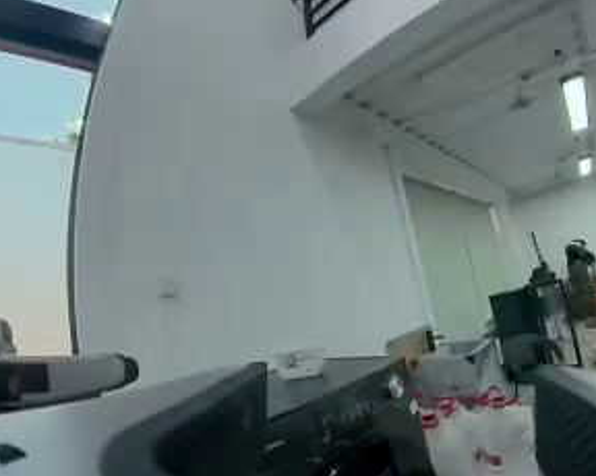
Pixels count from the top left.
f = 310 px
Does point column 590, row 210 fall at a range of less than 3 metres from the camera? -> no
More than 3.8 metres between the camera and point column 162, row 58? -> no
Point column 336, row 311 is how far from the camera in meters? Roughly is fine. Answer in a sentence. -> Point column 336, row 311 appears at a camera distance of 1.9 metres.
